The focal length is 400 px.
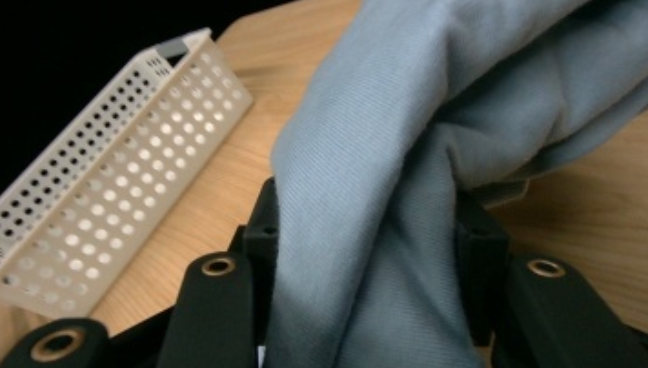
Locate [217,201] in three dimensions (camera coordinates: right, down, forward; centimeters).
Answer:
(-9.0, 1.5, 33.4)

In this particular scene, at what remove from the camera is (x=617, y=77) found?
0.309 feet

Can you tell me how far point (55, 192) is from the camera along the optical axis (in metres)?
0.47

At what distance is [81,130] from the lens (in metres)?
0.48

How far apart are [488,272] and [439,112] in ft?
0.12

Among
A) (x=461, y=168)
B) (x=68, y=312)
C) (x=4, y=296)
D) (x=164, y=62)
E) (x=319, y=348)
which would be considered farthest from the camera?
(x=164, y=62)

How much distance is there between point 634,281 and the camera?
139 mm

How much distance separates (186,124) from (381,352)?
13.37 inches

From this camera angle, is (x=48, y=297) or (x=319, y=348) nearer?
(x=319, y=348)

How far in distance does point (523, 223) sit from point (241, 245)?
0.14 metres

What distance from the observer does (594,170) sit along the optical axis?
172 mm

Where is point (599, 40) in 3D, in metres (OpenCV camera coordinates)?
(0.065, -0.034, 0.094)

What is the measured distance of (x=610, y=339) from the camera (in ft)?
0.18

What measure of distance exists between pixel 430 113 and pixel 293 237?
0.03 meters

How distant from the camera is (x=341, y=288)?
0.07m

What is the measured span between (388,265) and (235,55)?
0.53 metres

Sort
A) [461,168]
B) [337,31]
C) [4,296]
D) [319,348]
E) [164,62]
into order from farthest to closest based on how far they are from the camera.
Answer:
[164,62], [337,31], [4,296], [461,168], [319,348]

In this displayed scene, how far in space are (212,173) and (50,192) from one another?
0.27m

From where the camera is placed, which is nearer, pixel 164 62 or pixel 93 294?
pixel 93 294

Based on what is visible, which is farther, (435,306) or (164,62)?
(164,62)

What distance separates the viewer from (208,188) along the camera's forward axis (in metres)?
0.35

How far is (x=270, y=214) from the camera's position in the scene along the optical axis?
8.5cm

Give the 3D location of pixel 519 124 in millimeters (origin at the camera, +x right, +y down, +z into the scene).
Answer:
(45, -14, 91)
